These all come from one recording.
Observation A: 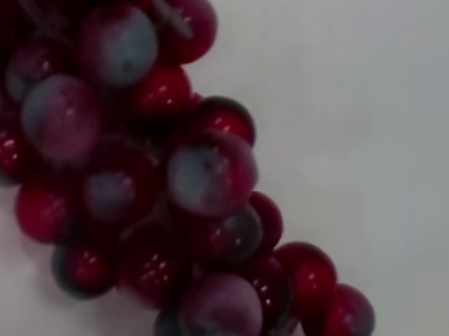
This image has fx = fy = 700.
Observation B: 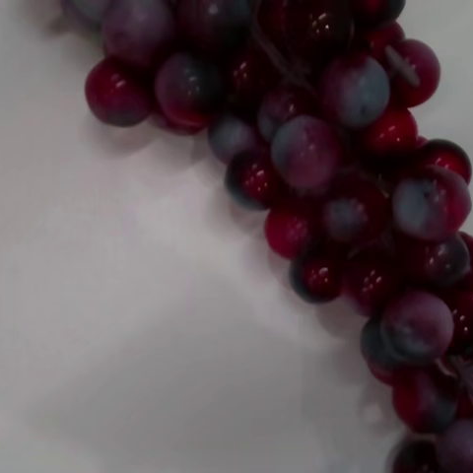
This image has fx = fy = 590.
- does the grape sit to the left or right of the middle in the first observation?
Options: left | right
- left
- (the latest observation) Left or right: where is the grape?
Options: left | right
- right
